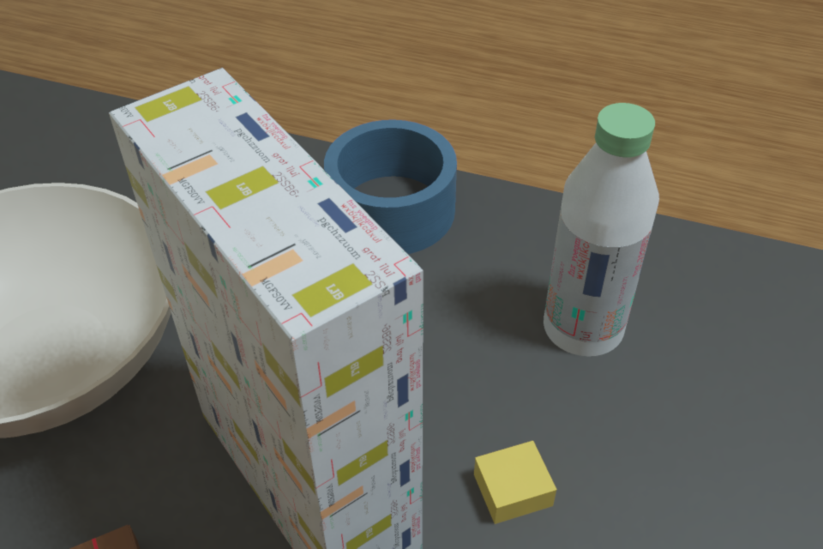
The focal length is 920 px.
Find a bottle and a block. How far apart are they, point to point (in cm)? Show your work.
Bottle: at (603, 235), depth ~ 51.7 cm
Block: at (514, 482), depth ~ 51.6 cm
Gap in the image plane ~ 14.7 cm
Depth gap = 51.7 - 51.6 = 0.1 cm
Straight-line distance = sqrt(gap in the image plane**2 + depth gap**2) = sqrt(14.7**2 + 0.1**2) = 14.7 cm
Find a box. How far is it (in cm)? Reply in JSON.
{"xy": [285, 315], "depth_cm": 31.8}
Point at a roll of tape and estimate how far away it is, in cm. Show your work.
Pixel: (404, 159)
Edge pixels: (357, 127), (452, 222)
Size in the image = sqrt((452 - 357)**2 + (222 - 127)**2) = 134 px
Real size ~ 10.0 cm
Distance = focal length * real size / size in the image = 920 * 10.0 / 134 = 68.7 cm
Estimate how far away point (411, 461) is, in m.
0.42
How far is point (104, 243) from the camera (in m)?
0.63
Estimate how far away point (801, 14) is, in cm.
201.8
